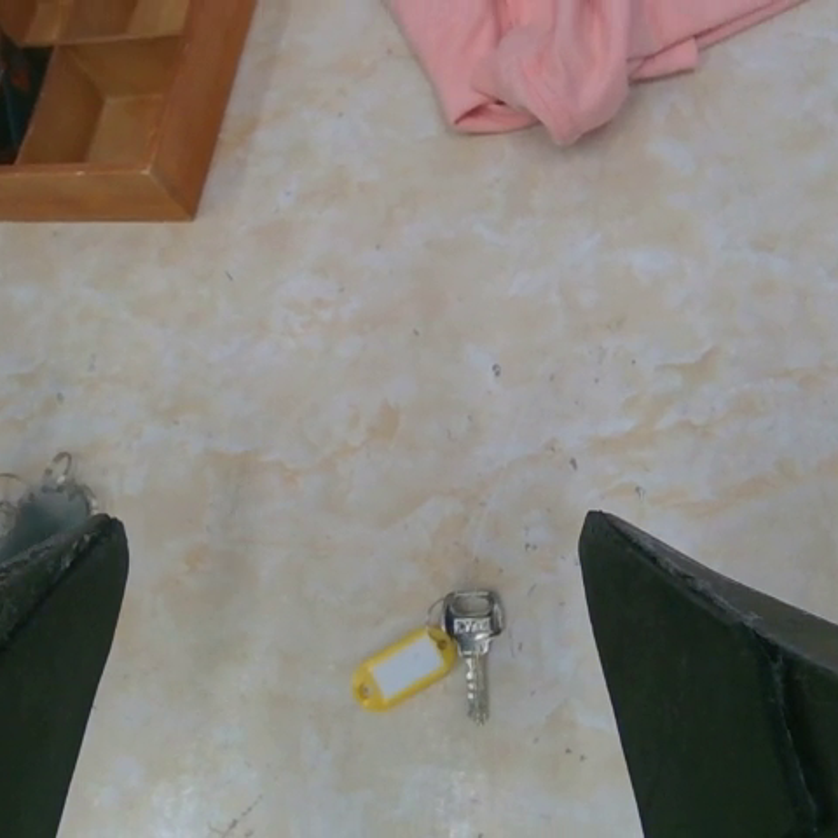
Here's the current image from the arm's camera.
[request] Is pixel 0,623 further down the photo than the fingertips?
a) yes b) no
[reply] a
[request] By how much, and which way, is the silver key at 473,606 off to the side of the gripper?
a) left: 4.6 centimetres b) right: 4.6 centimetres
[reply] b
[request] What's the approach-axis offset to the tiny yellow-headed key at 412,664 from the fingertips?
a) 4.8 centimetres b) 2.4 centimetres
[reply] a
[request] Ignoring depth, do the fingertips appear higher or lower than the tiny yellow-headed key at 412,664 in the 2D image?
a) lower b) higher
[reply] b
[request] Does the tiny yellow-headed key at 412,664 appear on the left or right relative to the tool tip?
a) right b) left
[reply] a
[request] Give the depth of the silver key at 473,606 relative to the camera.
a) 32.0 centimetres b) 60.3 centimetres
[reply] a
